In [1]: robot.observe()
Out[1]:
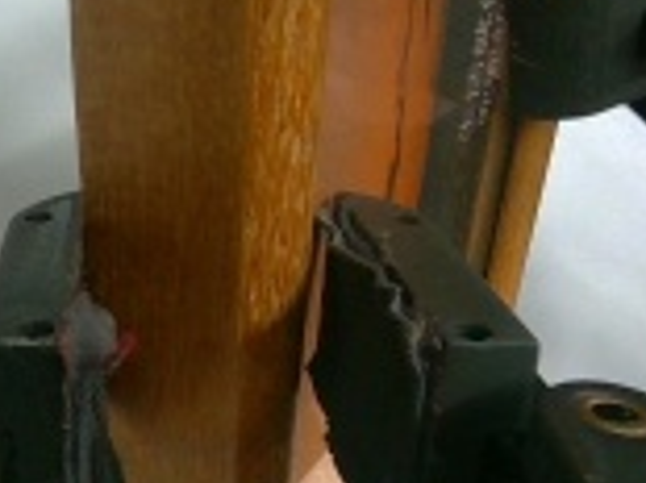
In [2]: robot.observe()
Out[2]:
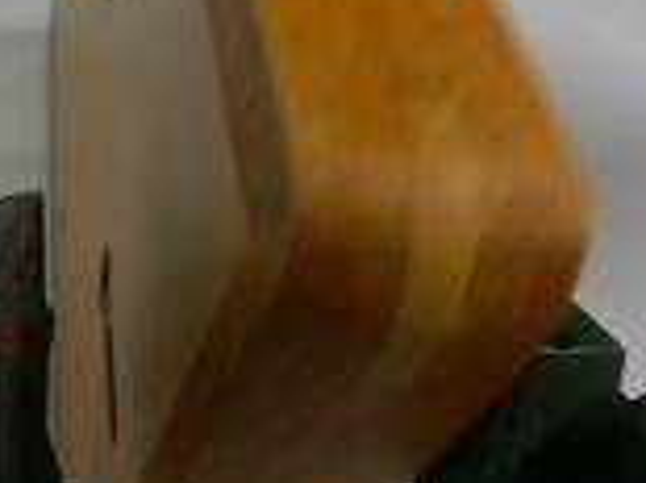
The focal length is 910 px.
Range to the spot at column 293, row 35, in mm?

approximately 64 millimeters

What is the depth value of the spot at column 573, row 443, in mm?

approximately 83 millimeters

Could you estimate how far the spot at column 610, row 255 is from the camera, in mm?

approximately 254 millimeters

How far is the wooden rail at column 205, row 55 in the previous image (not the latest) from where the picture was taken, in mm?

approximately 78 millimeters

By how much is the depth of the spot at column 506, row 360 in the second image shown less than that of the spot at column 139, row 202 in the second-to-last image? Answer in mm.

22 millimeters

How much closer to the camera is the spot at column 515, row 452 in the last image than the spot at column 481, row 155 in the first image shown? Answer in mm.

102 millimeters

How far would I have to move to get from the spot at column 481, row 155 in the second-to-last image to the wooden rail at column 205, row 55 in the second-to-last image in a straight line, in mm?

approximately 113 millimeters

